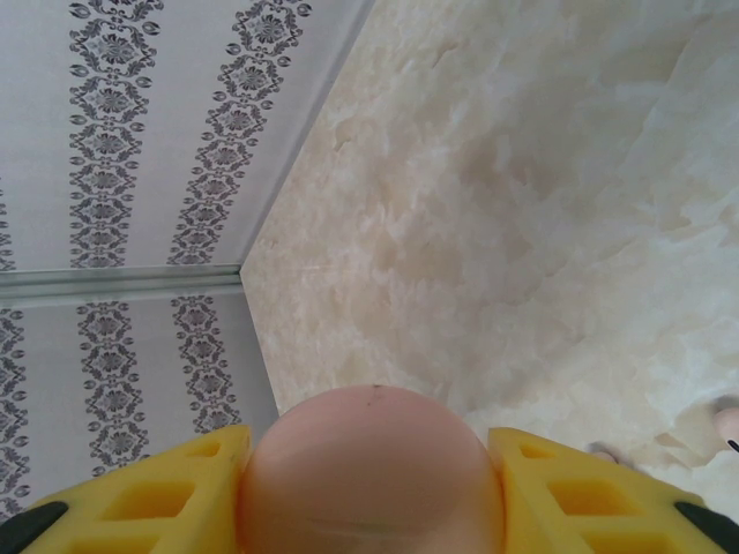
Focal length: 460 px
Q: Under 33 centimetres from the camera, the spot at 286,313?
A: no
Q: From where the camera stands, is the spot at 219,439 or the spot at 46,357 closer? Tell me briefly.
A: The spot at 219,439 is nearer.
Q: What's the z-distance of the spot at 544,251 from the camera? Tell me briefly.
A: Close to 29.6 centimetres.
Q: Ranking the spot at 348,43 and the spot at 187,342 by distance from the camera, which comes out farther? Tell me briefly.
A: Probably the spot at 187,342.
